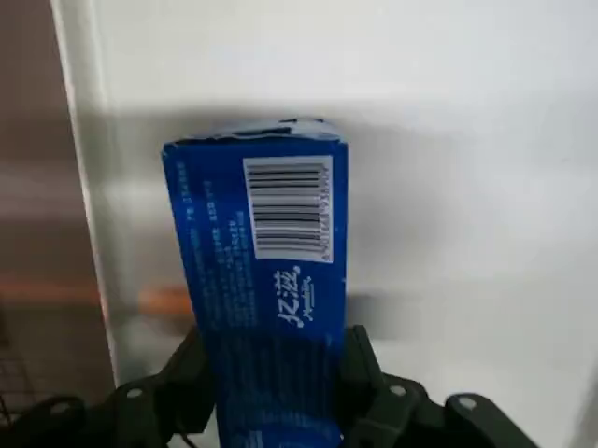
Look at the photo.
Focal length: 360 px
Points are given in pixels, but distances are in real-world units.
Straight-line distance, the point at <306, 117> to the point at <22, 156>: 5.4 in.
Straight-line distance, the point at <151, 348> to the point at <108, 210>: 3.3 in.
Straight-line distance, the point at <484, 243> to the point at <392, 271>: 1.8 in.
The depth of the point at <392, 271> is 7.0 in.
From where the picture was taken, the point at <22, 156> is about 6.8 in away.
